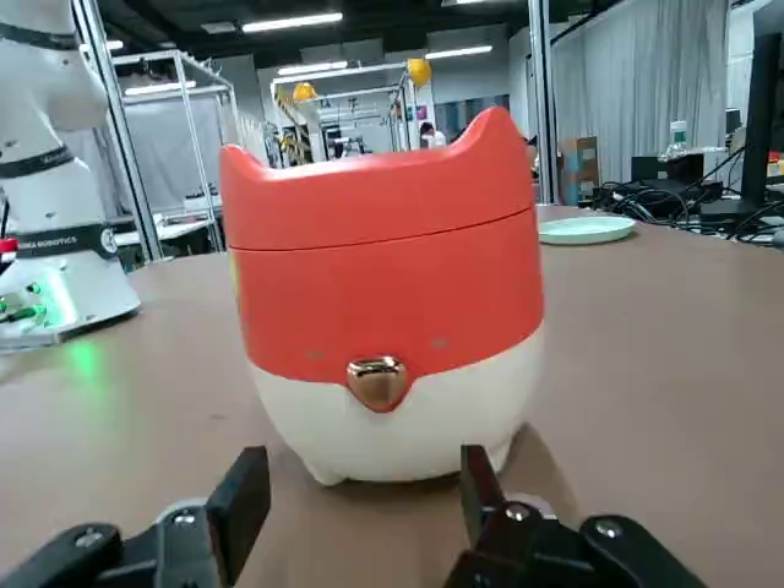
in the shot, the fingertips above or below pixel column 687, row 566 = above
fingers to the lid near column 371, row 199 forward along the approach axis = 48 mm
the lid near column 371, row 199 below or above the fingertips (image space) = above
